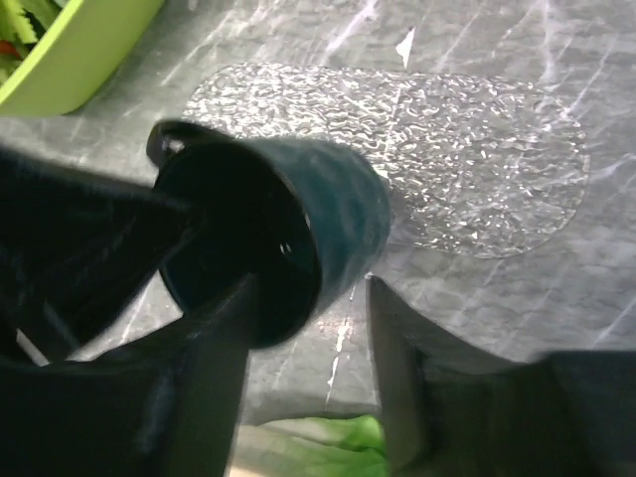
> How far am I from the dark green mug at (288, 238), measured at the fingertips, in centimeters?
8.1 cm
